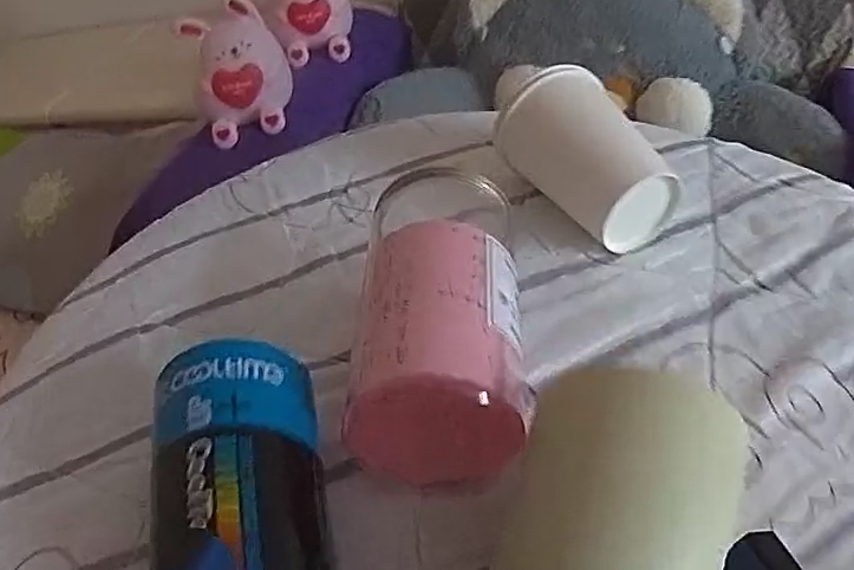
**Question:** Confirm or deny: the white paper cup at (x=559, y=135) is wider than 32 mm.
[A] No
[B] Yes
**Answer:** B

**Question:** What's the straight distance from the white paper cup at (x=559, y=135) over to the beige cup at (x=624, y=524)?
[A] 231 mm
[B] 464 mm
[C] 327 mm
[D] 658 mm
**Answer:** A

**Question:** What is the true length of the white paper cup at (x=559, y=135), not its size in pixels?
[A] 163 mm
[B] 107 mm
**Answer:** B

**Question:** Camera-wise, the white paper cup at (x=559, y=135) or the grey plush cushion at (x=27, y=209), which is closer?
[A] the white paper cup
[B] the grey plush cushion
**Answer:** A

